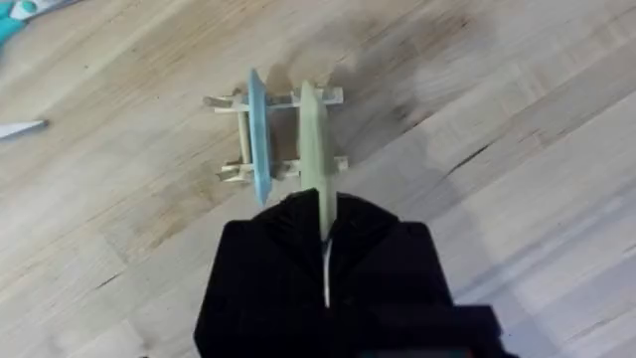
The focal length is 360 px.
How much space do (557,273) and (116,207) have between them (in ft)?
1.55

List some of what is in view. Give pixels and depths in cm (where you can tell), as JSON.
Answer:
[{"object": "rack", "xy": [278, 138], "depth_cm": 37.0}, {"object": "cream plate", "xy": [314, 149]}, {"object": "pale blue-grey plate", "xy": [258, 134], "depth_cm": 25.6}]

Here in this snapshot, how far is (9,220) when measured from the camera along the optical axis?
1.288ft

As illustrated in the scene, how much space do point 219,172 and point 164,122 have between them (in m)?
0.07

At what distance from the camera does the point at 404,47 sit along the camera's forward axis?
1.173 feet

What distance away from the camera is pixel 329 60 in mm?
361

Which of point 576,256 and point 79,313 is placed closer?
point 576,256

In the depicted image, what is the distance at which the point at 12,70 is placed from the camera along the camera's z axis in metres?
0.37

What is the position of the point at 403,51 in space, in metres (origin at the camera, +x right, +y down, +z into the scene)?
(0.080, -0.121, 0.358)

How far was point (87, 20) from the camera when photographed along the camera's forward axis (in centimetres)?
36.4

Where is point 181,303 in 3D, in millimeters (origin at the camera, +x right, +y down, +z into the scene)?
(-154, 143, 398)

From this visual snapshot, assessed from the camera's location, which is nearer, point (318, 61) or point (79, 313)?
point (318, 61)

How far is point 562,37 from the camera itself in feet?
1.15

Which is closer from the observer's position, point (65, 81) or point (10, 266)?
point (65, 81)

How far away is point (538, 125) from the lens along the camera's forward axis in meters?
0.36

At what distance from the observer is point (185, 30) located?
0.36 meters

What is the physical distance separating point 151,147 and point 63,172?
10.0 cm

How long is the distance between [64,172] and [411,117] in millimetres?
368
